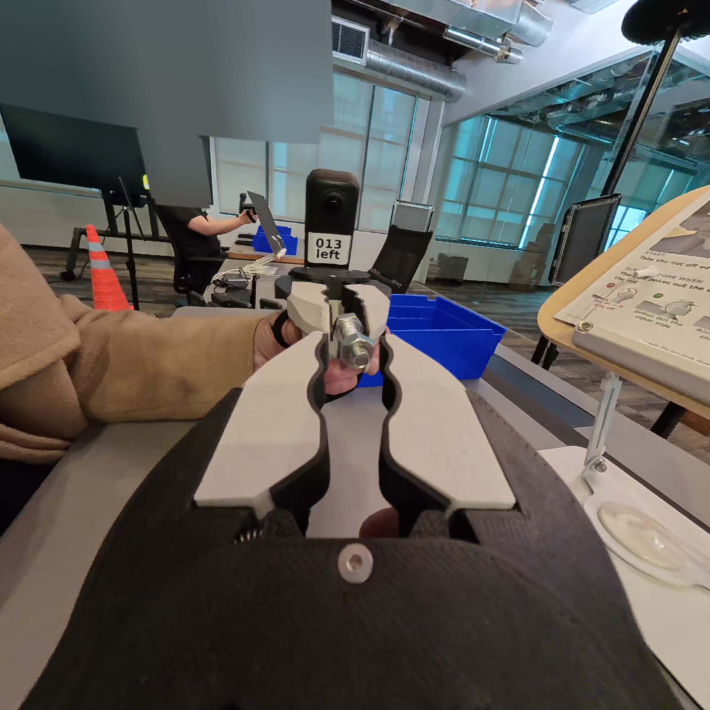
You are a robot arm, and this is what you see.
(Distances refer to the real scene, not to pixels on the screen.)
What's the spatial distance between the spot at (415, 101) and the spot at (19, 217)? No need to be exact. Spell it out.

five hundred fifty-eight centimetres

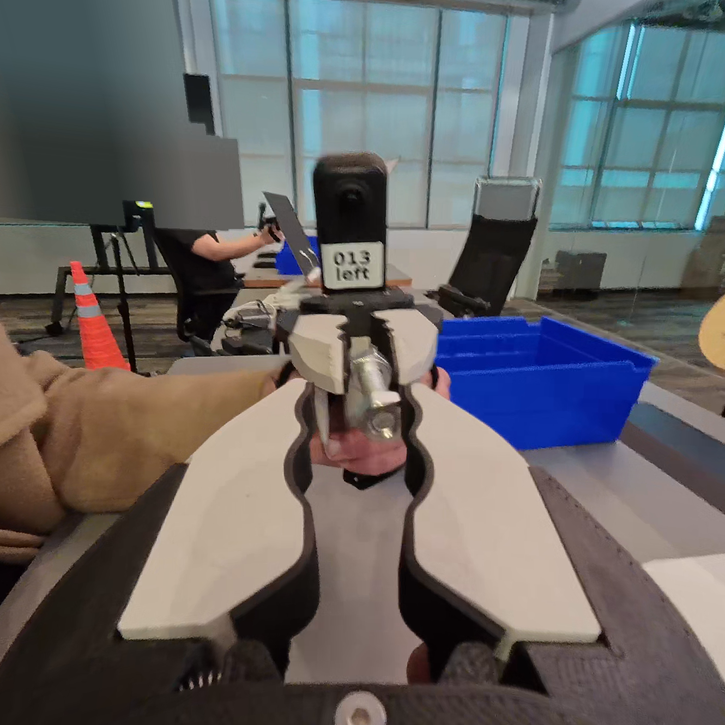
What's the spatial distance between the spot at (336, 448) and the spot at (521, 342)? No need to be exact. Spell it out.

forty-eight centimetres

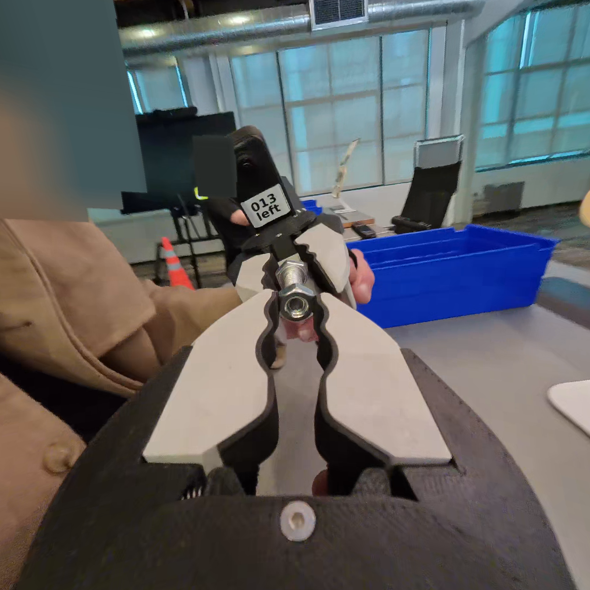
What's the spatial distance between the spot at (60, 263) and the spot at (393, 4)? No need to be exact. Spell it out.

five hundred twelve centimetres

